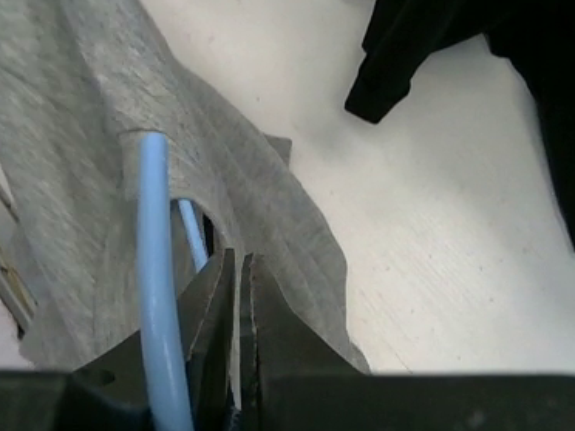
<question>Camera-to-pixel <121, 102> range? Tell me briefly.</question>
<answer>Around 18.1 cm.</answer>
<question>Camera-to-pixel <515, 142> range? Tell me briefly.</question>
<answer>Around 48.7 cm.</answer>
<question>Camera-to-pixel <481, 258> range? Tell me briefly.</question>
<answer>Around 45.9 cm.</answer>
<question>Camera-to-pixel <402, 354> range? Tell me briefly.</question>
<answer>Around 43.7 cm.</answer>
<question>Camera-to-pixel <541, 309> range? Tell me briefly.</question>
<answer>Around 45.1 cm.</answer>
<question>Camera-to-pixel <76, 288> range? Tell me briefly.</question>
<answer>Around 20.3 cm.</answer>
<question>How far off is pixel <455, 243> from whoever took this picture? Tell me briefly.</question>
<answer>Estimated at 46.2 cm.</answer>
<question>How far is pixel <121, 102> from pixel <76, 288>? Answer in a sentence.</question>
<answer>It's about 6.6 cm.</answer>
